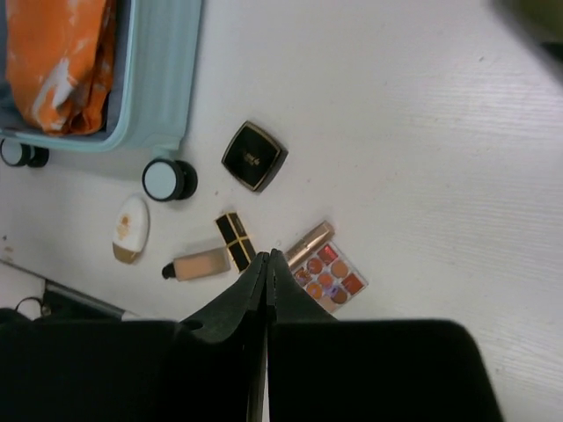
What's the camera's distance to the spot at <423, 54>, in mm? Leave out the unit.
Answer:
339
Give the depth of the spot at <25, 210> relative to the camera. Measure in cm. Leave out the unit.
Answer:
65
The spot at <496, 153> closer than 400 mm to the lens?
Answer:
yes
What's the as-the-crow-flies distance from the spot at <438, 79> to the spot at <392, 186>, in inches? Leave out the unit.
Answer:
4
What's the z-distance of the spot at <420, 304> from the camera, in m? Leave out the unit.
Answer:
0.35
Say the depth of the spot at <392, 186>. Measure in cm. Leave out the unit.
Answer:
36
